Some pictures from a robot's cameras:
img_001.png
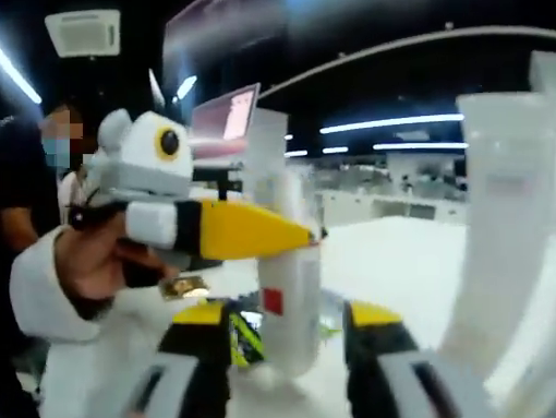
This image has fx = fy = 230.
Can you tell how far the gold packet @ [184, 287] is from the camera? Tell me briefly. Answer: Close to 27.8 cm.
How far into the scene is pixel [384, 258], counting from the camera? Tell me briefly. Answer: Approximately 41.9 cm.
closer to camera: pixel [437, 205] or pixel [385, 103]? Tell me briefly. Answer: Pixel [437, 205] is closer to the camera.
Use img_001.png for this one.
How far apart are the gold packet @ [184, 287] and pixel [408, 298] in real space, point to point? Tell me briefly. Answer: That's roughly 29.8 cm.
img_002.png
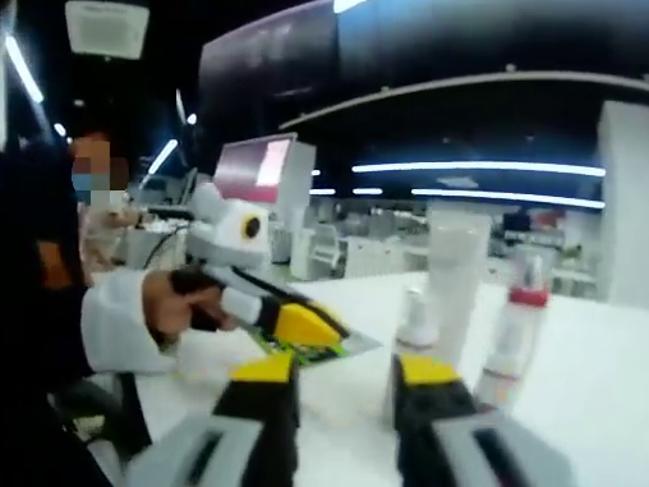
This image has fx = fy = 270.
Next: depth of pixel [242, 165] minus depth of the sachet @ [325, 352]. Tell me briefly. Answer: 51.9 cm more distance.
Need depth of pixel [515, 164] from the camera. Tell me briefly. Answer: It's roughly 369.9 cm from the lens.
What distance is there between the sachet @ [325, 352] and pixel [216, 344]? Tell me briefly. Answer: Looks like 14.7 cm.
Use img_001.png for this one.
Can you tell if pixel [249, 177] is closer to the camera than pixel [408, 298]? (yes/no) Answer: no
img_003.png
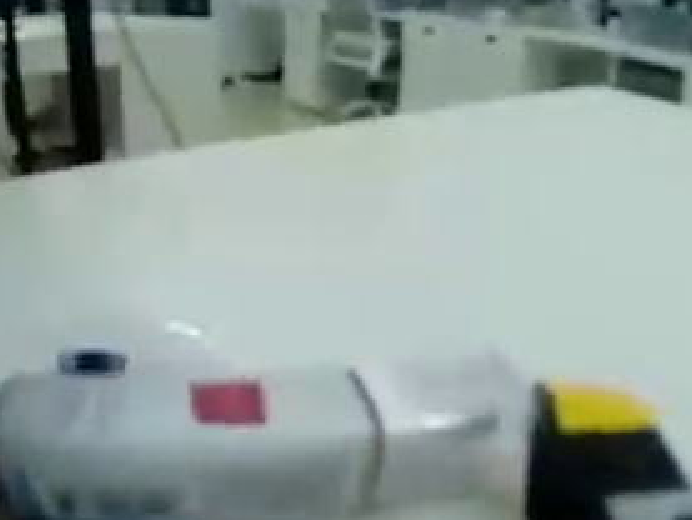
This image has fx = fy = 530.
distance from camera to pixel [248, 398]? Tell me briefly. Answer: It's 11.4 cm away.
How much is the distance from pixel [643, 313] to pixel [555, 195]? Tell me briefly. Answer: 13.4 cm
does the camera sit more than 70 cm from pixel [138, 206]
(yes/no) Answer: no
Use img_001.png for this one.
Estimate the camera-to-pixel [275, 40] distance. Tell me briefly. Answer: Pixel [275, 40] sits about 50.3 cm away.
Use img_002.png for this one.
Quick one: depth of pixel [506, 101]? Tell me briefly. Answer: Its depth is about 239.7 cm.
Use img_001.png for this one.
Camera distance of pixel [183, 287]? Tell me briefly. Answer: 27.5 cm or so.
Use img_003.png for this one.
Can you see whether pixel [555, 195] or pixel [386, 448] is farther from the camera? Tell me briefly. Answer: Pixel [555, 195] is further away.
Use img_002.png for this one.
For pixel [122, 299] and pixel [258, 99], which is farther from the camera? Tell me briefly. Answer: I'd go with pixel [258, 99].
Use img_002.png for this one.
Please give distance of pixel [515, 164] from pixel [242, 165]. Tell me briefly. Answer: Roughly 474.7 cm.
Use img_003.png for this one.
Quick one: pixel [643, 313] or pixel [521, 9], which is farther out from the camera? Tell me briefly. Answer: I'd go with pixel [521, 9].
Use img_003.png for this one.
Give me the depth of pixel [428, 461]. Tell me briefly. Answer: Close to 11.5 cm.
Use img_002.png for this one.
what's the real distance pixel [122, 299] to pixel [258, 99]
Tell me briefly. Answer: About 75.2 cm apart.
